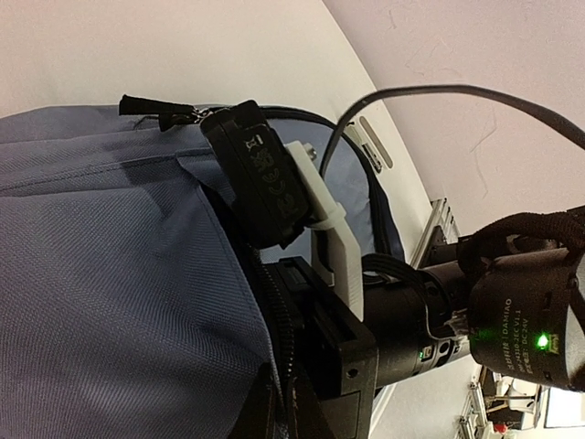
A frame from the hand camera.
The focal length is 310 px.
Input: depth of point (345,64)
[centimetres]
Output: 58
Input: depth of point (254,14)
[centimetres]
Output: 43
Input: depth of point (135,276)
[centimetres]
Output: 13
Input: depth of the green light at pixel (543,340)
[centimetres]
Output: 8
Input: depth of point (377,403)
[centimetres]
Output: 40
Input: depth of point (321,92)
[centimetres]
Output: 49
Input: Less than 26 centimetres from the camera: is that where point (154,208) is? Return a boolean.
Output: true
